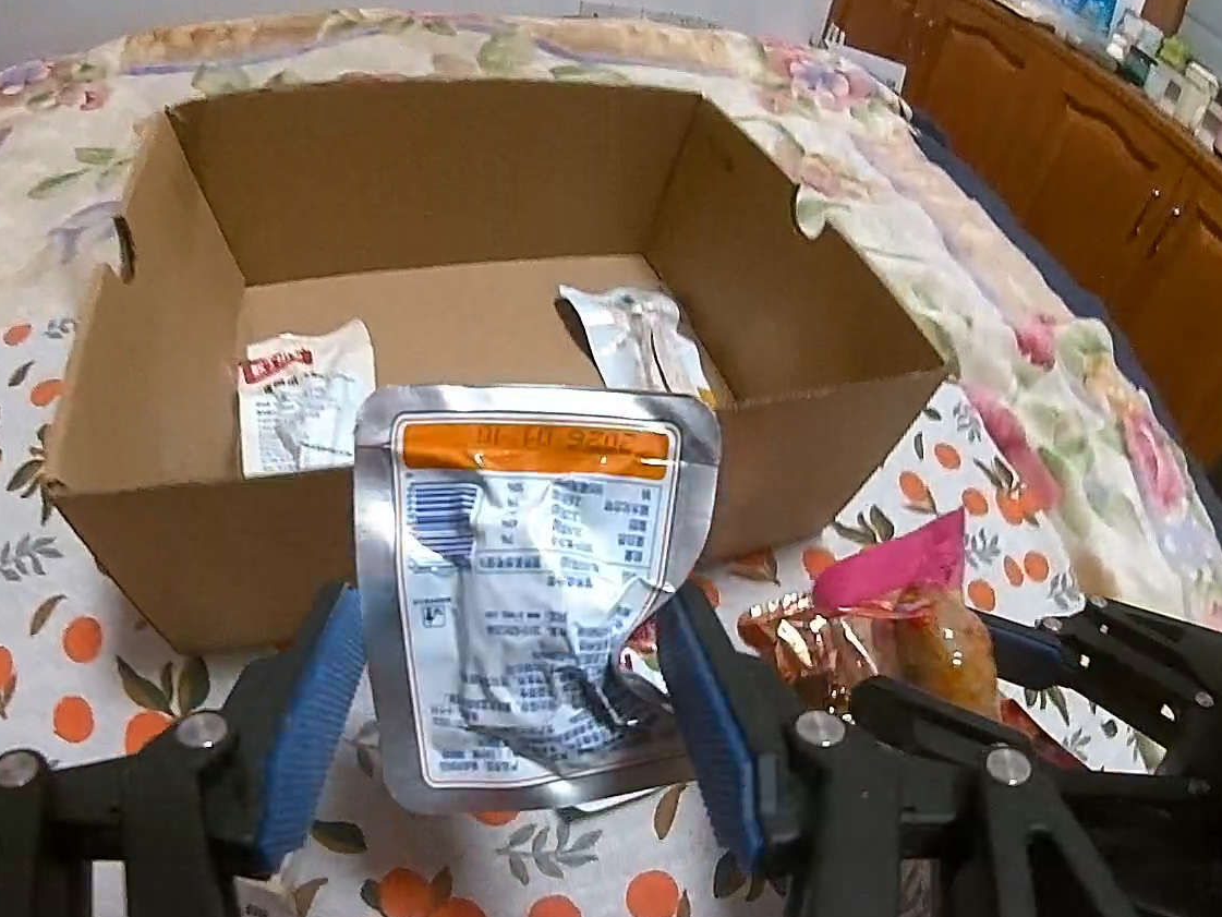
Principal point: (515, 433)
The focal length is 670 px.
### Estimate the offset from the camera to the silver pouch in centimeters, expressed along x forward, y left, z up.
(11.2, -0.3, -2.9)

